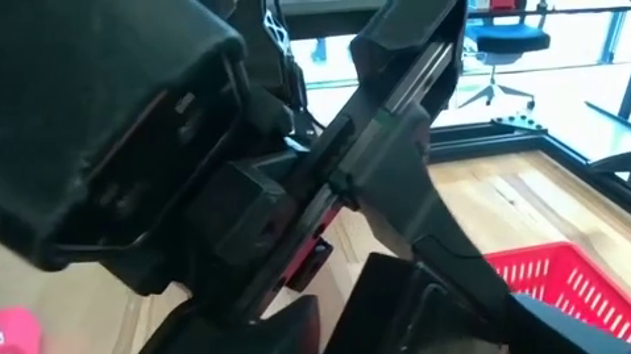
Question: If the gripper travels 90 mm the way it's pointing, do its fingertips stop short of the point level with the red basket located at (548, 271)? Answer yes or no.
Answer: Yes.

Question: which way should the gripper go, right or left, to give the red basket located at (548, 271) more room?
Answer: left

